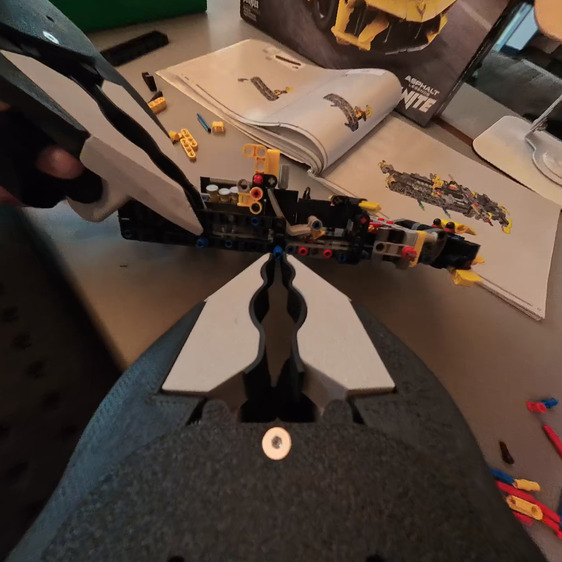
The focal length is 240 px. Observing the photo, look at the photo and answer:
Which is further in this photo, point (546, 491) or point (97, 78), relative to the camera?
point (546, 491)

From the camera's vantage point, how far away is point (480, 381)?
190mm

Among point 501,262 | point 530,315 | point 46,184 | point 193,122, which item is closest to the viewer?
point 46,184

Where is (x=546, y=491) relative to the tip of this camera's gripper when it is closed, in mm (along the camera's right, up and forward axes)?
(183, -160, 10)

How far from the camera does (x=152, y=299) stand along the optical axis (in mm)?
184

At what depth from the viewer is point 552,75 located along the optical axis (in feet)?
7.591

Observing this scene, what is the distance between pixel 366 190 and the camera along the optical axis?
0.873 ft

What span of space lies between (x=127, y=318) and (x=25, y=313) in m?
0.055

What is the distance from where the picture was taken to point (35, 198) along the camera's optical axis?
13.2 cm

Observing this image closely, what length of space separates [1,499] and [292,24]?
592mm

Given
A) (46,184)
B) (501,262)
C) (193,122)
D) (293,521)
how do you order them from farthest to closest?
(193,122), (501,262), (46,184), (293,521)

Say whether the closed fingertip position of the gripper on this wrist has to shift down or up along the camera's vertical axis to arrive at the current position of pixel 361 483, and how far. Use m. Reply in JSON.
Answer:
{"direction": "down", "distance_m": 0.053}

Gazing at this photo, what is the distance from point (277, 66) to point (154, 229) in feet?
1.219

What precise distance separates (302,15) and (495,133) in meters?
0.343

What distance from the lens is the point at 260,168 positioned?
0.160 m

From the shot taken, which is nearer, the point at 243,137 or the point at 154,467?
the point at 154,467

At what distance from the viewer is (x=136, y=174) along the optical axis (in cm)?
11.9

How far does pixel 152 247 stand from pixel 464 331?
0.927ft

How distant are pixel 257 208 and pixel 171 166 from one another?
5.8 cm

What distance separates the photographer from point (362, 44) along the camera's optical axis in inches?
13.05

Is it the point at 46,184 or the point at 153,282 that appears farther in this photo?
the point at 153,282

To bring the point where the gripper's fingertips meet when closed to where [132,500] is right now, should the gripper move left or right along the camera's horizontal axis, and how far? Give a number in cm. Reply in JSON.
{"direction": "left", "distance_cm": 2.6}

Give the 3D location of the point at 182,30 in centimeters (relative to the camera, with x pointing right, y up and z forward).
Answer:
(-15.6, 39.7, 37.3)

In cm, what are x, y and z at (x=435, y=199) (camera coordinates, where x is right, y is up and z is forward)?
(18.1, 9.6, 27.7)

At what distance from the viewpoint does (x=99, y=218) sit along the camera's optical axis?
141 millimetres

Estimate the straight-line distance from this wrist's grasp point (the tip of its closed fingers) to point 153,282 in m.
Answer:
0.110

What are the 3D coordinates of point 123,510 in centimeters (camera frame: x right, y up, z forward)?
(-2.7, -4.0, 4.1)
